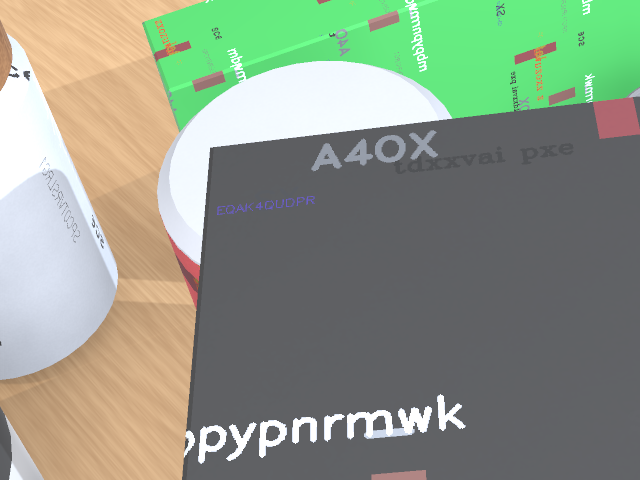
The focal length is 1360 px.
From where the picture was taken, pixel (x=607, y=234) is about 0.18 m away.
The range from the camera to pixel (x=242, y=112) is 0.34 m.
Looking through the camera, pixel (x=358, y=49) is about 0.39 m away.
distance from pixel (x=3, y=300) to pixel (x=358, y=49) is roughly 0.13 m
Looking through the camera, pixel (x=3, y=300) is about 0.40 m away.
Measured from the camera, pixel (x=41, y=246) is 0.40 m away.
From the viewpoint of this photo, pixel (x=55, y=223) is 0.40 m away.
